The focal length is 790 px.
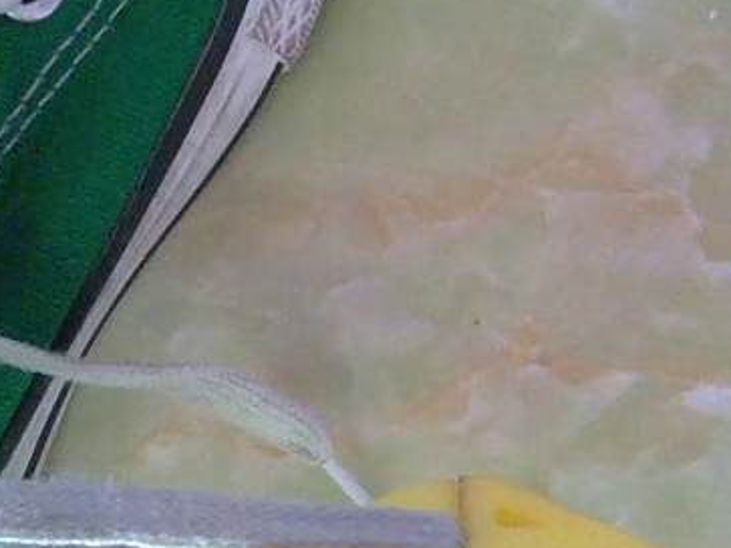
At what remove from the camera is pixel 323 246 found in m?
0.144

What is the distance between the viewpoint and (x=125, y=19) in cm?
11.2

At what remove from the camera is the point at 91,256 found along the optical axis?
0.379 feet

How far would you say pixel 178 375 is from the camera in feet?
0.472

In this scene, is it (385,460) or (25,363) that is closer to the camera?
(25,363)

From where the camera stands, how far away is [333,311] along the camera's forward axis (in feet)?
0.471

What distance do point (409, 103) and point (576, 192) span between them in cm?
3.5

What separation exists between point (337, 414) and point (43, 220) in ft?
0.194

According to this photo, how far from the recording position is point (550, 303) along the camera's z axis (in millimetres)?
141

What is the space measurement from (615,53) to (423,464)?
0.274 ft

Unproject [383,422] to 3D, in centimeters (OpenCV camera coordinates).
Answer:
(0.4, 2.6, 14.2)

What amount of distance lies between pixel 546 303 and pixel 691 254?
0.029m

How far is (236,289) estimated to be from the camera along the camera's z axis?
145 mm

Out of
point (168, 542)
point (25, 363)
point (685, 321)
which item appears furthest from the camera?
point (685, 321)

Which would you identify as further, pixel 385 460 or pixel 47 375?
pixel 385 460

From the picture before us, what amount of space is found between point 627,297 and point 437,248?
0.118ft

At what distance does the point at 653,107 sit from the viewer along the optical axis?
141mm

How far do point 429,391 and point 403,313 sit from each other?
0.015 metres

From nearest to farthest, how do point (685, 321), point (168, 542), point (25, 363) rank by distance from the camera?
point (168, 542) → point (25, 363) → point (685, 321)

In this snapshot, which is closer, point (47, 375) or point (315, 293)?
point (47, 375)

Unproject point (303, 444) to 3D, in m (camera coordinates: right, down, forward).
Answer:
(-0.011, 0.030, 0.143)

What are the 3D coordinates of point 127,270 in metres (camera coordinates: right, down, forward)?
(-0.037, -0.001, 0.127)

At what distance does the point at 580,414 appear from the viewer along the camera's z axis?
14.0 centimetres
